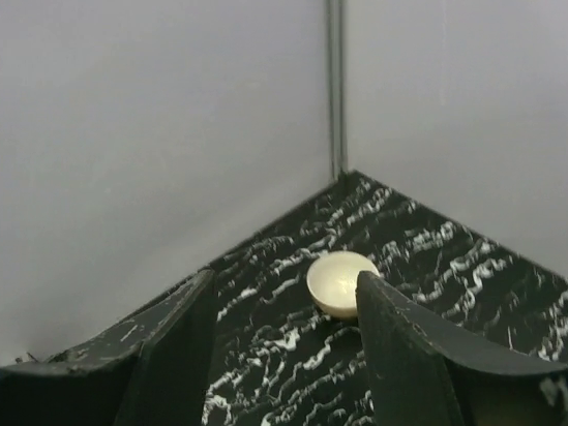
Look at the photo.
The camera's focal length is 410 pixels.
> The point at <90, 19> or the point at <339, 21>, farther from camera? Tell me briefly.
Probably the point at <339, 21>.
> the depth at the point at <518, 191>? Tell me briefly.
About 66.3 cm.
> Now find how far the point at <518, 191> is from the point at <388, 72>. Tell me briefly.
Close to 30.9 cm.
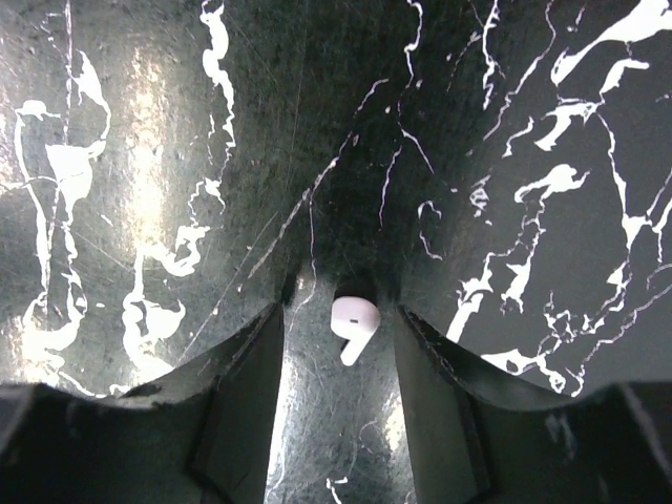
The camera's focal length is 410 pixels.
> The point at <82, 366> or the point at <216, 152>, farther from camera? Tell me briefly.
Probably the point at <82, 366>.
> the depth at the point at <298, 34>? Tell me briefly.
About 11.5 cm.
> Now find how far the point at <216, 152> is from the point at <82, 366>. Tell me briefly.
Close to 11.1 cm.
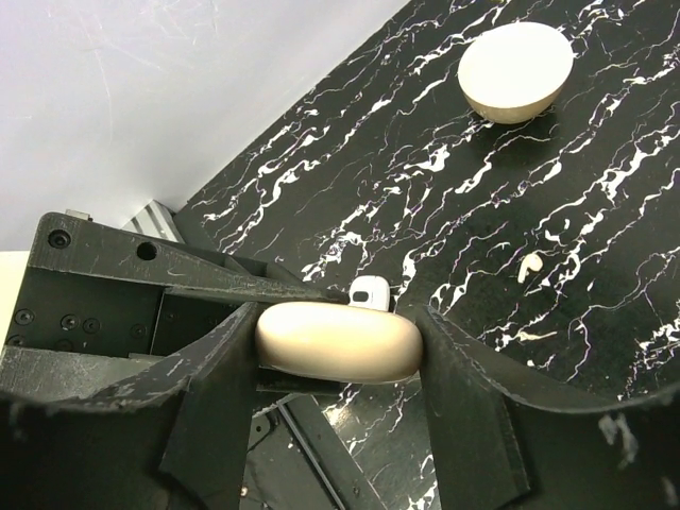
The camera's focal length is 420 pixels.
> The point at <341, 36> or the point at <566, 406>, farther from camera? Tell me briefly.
Probably the point at <341, 36>.
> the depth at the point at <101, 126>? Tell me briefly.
About 53.5 cm.
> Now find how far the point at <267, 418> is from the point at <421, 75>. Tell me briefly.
Close to 47.7 cm.
